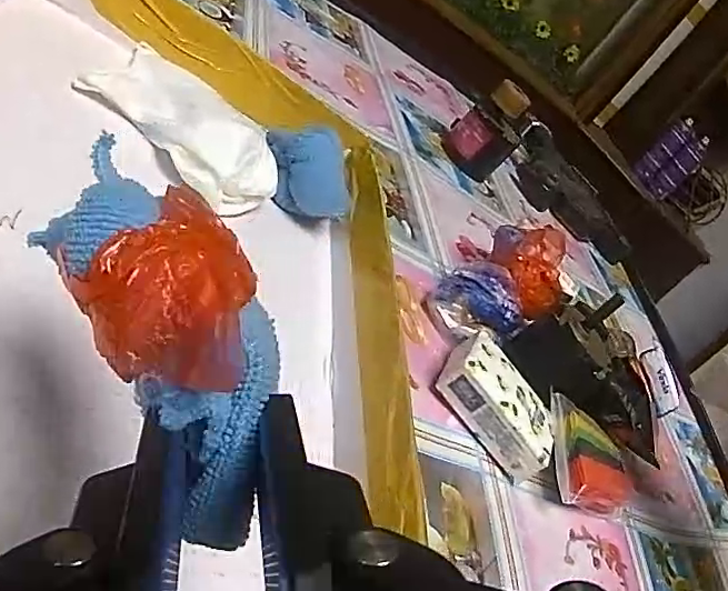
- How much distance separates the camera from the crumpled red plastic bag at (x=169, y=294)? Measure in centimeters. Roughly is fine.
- It's 11 cm away.
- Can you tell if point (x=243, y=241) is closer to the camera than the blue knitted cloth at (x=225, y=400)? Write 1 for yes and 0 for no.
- 0
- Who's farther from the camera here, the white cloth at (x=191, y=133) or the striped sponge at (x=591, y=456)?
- The striped sponge, by depth.
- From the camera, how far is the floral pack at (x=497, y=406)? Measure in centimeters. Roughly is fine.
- Depth: 34 cm.
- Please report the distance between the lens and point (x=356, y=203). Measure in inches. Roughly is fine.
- Maybe 15 in.
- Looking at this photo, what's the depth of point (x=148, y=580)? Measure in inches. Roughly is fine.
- It's 3 in away.
